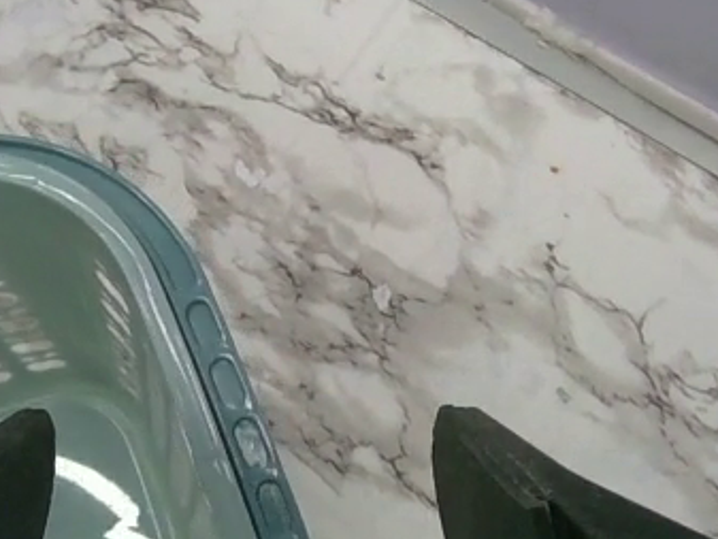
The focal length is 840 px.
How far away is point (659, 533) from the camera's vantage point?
0.09 m

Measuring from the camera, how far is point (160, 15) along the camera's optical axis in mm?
419

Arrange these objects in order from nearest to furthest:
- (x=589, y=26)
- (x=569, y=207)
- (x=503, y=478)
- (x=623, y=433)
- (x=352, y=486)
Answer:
(x=503, y=478) → (x=352, y=486) → (x=623, y=433) → (x=569, y=207) → (x=589, y=26)

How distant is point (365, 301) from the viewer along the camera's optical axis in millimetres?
381

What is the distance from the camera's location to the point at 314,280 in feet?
1.25

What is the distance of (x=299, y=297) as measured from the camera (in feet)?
1.24

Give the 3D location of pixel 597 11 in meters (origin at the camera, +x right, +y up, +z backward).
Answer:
(0.119, 0.129, -0.441)

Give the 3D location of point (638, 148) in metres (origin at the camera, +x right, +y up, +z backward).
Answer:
(0.135, 0.059, -0.426)

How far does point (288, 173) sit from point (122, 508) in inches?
6.66

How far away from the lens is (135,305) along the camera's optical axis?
7.51 inches

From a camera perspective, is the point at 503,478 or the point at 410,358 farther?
the point at 410,358

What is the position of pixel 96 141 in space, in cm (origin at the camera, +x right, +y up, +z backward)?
(-12.4, 6.0, -39.1)

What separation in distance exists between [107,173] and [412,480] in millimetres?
208

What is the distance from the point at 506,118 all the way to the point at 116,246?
0.27m

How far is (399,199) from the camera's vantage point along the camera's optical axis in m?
0.40

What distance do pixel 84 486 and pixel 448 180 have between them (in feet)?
0.71

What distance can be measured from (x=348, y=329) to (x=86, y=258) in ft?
0.58

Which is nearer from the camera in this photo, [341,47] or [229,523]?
[229,523]

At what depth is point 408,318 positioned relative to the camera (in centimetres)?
38.0

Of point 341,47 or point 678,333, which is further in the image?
point 341,47

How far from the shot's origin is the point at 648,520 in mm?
94

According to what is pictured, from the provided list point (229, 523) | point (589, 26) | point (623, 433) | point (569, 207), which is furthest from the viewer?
point (589, 26)

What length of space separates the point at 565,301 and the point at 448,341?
0.06m
